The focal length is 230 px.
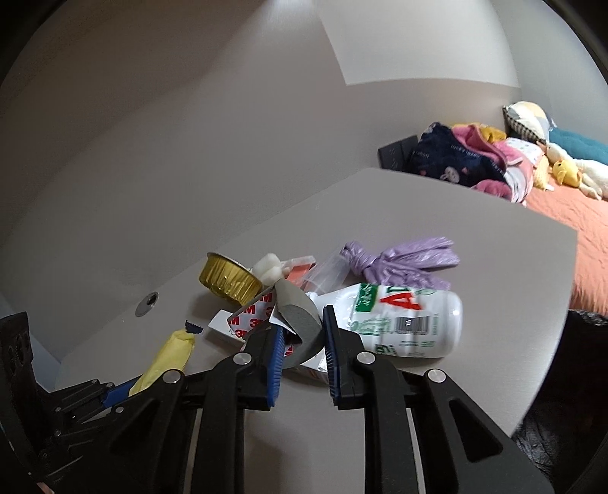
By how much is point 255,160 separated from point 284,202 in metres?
0.108

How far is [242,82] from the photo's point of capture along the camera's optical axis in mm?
330

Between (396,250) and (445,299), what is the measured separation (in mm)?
105

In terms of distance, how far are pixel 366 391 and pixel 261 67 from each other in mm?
493

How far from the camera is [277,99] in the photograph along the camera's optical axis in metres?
0.376

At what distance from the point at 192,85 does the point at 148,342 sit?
43.4 centimetres

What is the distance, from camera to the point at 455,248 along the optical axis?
0.241 meters

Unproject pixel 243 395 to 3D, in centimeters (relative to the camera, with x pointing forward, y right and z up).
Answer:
(6.5, -2.0, -4.5)

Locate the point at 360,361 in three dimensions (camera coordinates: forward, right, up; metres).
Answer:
(0.075, 0.019, -0.037)

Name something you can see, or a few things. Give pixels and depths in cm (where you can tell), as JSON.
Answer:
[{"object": "orange packet", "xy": [300, 272], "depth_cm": 27.3}, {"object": "white drink bottle", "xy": [399, 319], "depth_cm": 16.2}, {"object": "clear plastic cup", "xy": [327, 272]}, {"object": "knotted purple bag", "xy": [403, 262], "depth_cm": 23.6}]

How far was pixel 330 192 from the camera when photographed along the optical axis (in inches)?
19.09

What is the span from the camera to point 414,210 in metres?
0.333

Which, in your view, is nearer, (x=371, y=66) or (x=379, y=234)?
(x=379, y=234)

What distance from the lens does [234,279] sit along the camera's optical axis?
244 millimetres

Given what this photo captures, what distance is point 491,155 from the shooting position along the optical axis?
0.389 meters

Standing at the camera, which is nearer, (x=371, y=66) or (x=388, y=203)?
(x=388, y=203)

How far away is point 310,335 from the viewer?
0.347 feet

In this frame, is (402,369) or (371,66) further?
(371,66)
